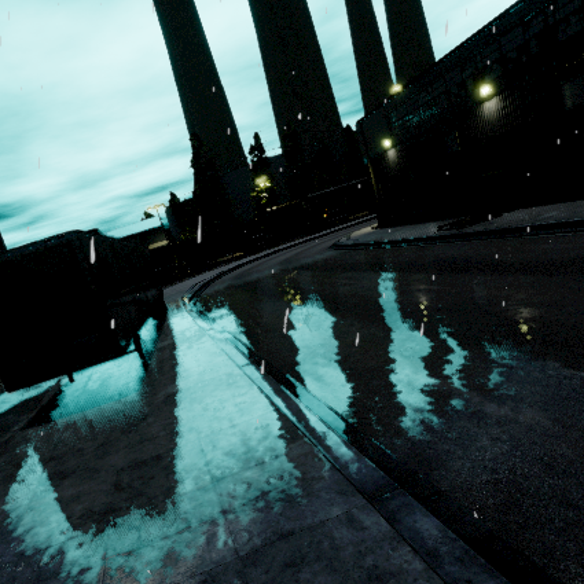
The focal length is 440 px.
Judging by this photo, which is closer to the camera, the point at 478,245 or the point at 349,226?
the point at 478,245

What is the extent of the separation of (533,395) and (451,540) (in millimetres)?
3027

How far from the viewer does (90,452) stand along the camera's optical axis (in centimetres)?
661

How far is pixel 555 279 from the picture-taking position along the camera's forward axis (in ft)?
33.9

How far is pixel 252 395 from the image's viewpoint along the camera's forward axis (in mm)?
7345

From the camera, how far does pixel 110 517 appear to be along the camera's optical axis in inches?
181

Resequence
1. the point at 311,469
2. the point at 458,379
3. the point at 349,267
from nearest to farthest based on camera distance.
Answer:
the point at 311,469, the point at 458,379, the point at 349,267

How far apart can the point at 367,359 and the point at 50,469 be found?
5842 mm

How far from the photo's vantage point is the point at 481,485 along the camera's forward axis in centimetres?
423

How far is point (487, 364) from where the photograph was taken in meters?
6.88

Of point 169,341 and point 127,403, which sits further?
point 169,341

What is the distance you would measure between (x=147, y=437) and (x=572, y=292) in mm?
8325

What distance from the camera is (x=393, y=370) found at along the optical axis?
7.57 metres

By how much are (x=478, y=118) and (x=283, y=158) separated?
54708 mm

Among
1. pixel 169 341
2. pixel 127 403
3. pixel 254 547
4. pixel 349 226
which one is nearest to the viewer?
pixel 254 547

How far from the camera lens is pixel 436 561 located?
310cm

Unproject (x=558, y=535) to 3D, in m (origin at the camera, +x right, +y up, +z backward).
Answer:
(2.01, -1.88, -3.49)

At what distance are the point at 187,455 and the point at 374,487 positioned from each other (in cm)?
274

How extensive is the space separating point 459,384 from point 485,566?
367 centimetres

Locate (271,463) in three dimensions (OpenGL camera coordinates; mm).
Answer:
(-253, -2019, -4969)

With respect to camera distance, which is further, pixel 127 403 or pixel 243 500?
pixel 127 403

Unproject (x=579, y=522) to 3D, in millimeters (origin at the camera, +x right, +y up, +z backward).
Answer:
(2199, -1812, -3576)

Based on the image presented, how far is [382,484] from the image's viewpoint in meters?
4.10
